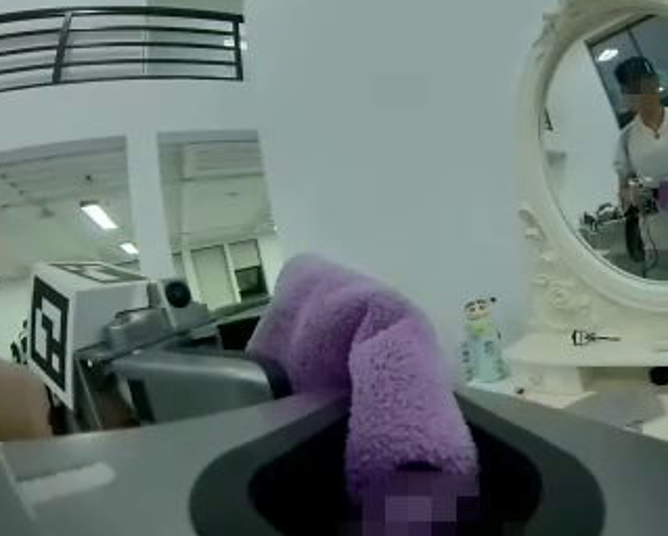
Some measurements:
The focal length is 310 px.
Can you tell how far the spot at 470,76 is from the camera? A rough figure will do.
67 cm

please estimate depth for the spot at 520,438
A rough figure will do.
6 cm

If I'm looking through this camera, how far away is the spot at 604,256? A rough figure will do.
53 cm

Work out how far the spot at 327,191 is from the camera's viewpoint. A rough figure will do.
147 cm

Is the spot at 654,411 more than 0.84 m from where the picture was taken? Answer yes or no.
no

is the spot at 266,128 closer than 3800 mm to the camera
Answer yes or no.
yes

